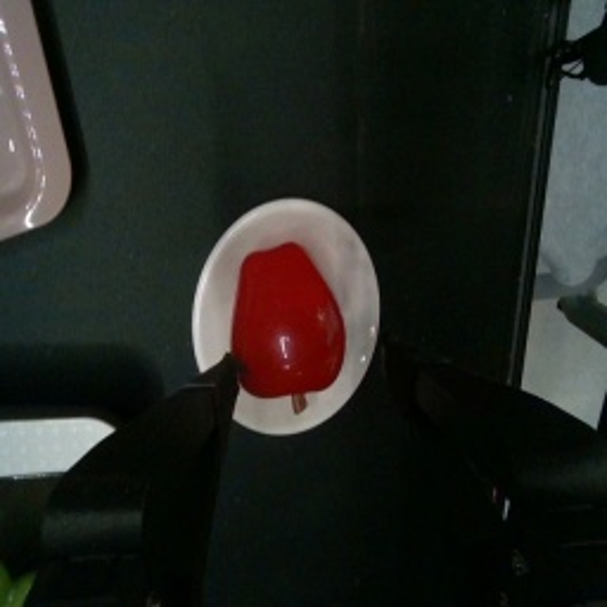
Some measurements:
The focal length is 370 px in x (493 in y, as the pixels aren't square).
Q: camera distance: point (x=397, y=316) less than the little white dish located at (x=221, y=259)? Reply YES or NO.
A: NO.
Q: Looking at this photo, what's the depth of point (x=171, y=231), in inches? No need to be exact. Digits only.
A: 7
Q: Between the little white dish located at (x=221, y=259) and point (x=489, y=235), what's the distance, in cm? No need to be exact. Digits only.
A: 15
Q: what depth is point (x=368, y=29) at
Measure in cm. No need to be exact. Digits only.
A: 17
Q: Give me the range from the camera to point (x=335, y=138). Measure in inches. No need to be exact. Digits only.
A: 7
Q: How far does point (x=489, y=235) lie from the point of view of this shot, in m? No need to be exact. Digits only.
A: 0.21
